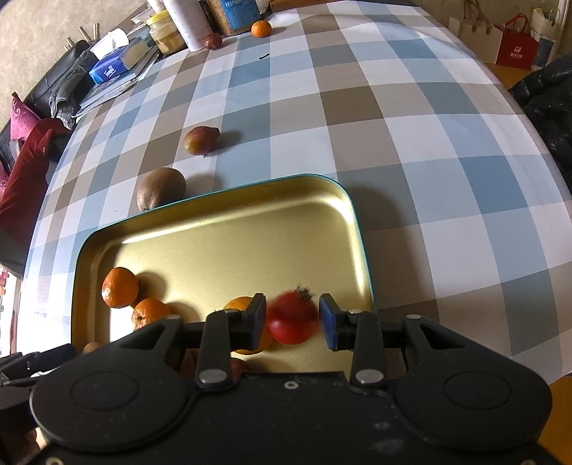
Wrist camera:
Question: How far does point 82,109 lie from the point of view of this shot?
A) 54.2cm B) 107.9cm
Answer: A) 54.2cm

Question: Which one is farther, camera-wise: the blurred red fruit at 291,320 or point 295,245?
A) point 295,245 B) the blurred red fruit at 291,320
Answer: A) point 295,245

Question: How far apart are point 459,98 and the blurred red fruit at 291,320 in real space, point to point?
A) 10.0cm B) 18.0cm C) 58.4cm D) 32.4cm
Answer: D) 32.4cm

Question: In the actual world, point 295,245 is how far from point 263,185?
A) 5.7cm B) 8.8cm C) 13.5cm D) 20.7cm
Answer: A) 5.7cm

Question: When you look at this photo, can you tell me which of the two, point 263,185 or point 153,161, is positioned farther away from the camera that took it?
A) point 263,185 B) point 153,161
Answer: B) point 153,161

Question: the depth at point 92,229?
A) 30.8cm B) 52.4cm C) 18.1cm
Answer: A) 30.8cm

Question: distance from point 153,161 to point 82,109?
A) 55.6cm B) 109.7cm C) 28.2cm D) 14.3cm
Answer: A) 55.6cm

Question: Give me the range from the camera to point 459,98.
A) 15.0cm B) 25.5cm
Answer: B) 25.5cm

